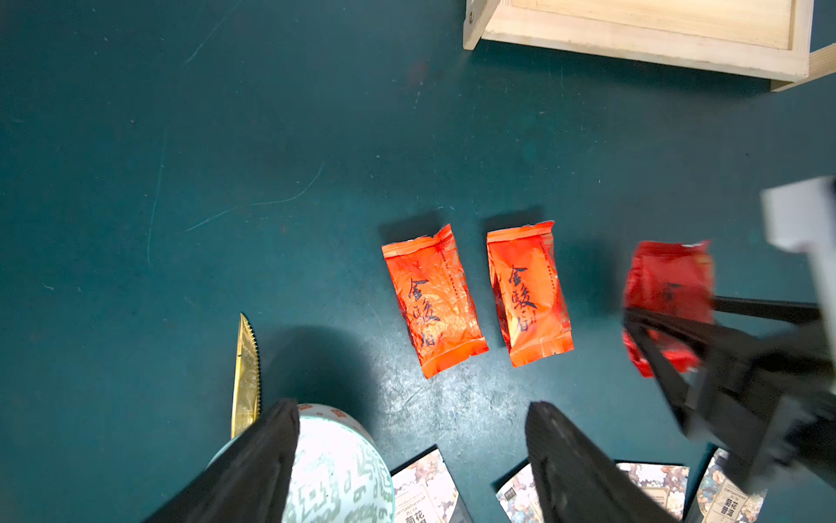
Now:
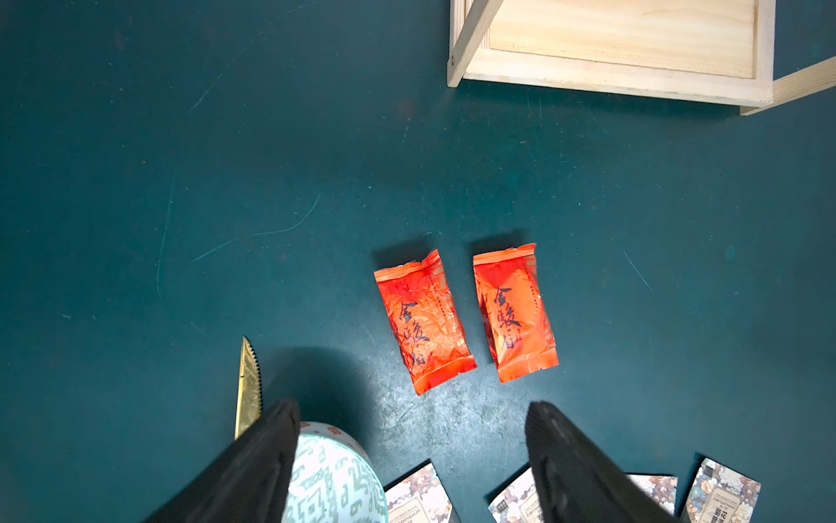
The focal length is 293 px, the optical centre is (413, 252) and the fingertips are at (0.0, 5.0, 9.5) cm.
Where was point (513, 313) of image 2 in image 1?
[528, 294]
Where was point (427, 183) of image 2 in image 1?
[439, 154]
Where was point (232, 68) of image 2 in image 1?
[229, 20]
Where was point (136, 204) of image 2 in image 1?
[124, 167]
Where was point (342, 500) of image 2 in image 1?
[344, 486]
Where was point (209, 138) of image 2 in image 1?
[203, 97]
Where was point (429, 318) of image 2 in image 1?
[441, 297]
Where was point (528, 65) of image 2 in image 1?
[552, 26]
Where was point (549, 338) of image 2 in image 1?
[565, 322]
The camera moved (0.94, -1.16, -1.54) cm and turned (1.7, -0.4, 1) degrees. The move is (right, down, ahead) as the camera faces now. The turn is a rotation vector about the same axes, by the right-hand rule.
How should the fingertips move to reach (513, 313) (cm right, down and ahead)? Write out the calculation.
Match in image 1: (528, 294)
Lens distortion: small
Without the rotation = (528, 294) rotated by (-1.7, 0.4, -1) degrees = (532, 301)
Disparity in x = 532 - 513 = 19 px
Pixels from centre = 532 - 413 = 119 px
Depth = (focal length × move right - pixels from centre × move ahead) / disparity = (293 × 0.94 - 119 × (-1.54)) / 19 = (275.42 - (-183.26)) / 19 = 458.68 / 19 = 24.1 cm
Right of the camera ≈ 8.2 cm
Down from the camera ≈ 4.7 cm
Offset = (right, down, depth) - fingertips = (8.2, 4.7, 24.1) - (0.0, 5.0, 9.5) = (8.2, -0.3, 14.6) cm
Is that point where the fingertips would close? no
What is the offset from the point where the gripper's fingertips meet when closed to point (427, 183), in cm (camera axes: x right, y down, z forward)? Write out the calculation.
Match in image 1: (439, 154)
Lens distortion: small, but non-square pixels can throw off triangulation
Estimated depth ≈ 25.0 cm
Right of the camera ≈ 1.2 cm
Down from the camera ≈ -5.5 cm
Offset = (right, down, depth) - fingertips = (1.2, -5.5, 25.0) - (0.0, 5.0, 9.5) = (1.2, -10.5, 15.5) cm
Is that point where the fingertips would close? no
